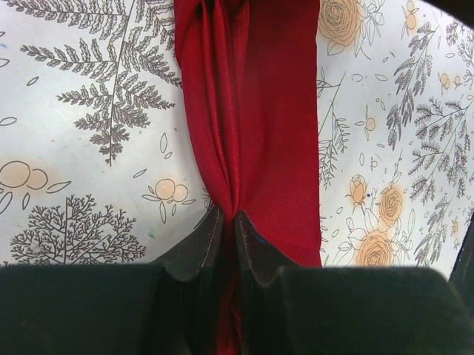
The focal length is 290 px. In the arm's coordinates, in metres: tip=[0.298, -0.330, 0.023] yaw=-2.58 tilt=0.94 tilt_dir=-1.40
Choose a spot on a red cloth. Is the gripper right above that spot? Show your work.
Red cloth: at (246, 52)
Where the gripper would land: (223, 213)
Error right in the picture ≈ 0.007 m
Error up in the picture ≈ 0.082 m
Picture right, in the arm's axes = (cos(yaw), sin(yaw)) = (cos(-2.58), sin(-2.58)) = (-0.846, -0.533)
Picture up, in the arm's axes = (-sin(yaw), cos(yaw)) = (0.533, -0.846)
Move = error right × picture right + error up × picture up = 0.007 × (-0.846, -0.533) + 0.082 × (0.533, -0.846) = (0.038, -0.073) m
Target = tip + move = (0.298, -0.330) + (0.038, -0.073) = (0.336, -0.403) m
Length of the move = √(0.038² + (-0.073)²) = 0.082 m
Lined up (within 0.02 m)? 0.082 ≥ 0.02, so no
